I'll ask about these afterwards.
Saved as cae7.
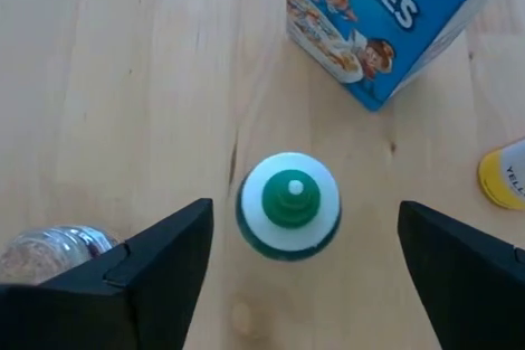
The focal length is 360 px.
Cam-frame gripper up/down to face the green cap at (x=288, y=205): Up
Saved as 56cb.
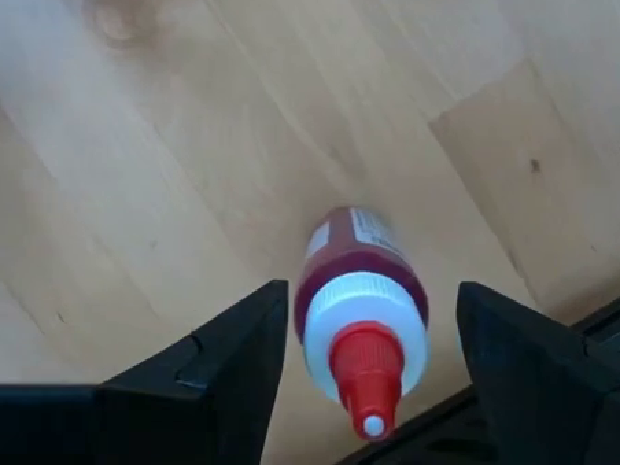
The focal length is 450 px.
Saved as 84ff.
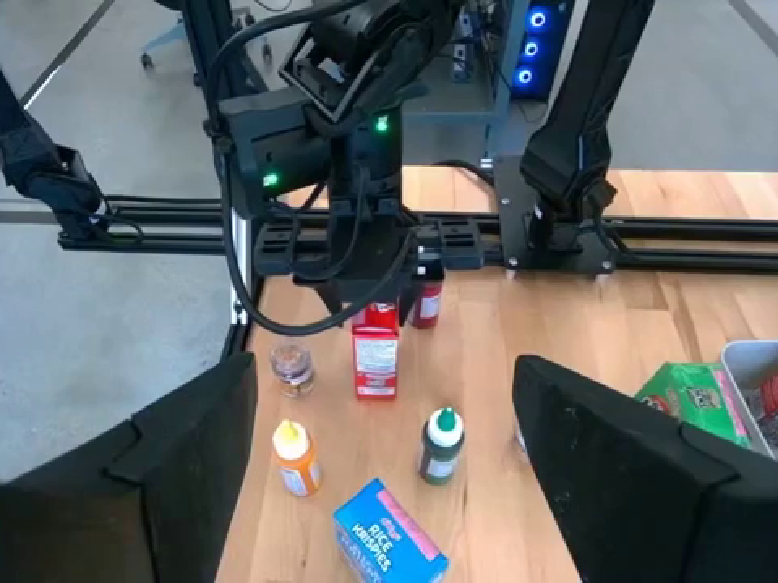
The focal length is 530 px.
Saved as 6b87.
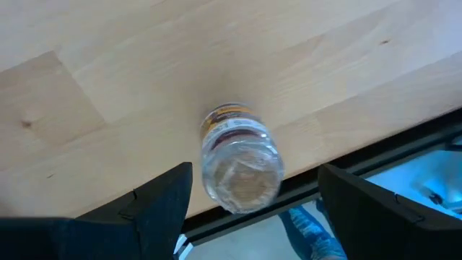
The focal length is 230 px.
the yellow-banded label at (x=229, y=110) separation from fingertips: 4.1 cm
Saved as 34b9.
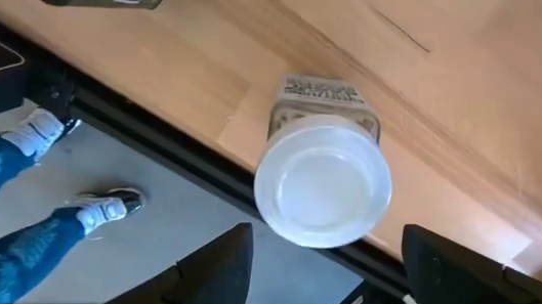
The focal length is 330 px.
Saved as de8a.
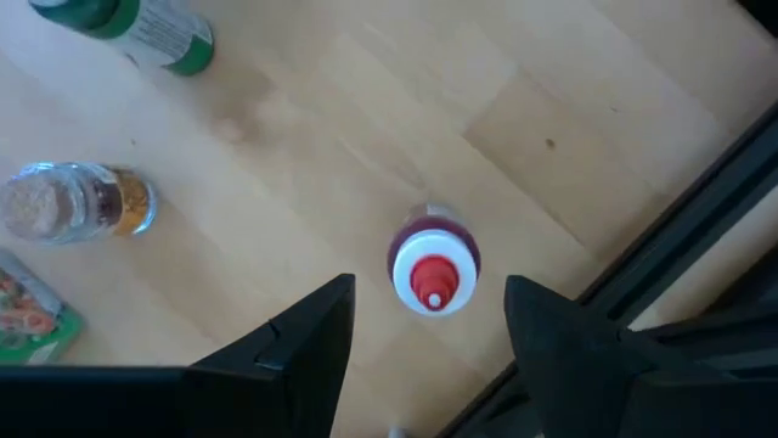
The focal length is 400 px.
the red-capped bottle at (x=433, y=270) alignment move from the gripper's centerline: Right by 0.2 cm, up by 0.0 cm
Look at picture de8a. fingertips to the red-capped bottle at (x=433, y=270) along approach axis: 1.2 cm
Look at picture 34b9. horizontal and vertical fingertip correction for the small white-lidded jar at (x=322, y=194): Left by 0.3 cm, up by 1.4 cm
